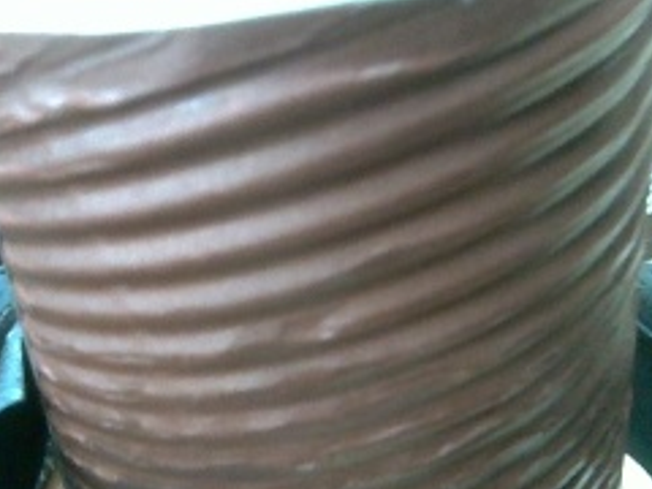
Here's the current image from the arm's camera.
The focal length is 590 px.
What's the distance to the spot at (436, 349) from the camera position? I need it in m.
Its depth is about 0.055 m.
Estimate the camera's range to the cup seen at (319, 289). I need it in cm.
It's roughly 5.1 cm from the lens.
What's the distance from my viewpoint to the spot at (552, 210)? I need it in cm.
It's about 5.7 cm away.
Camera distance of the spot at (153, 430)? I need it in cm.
Maybe 5.6 cm.
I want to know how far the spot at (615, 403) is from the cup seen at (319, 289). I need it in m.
About 0.041 m.
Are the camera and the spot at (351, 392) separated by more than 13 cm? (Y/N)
N
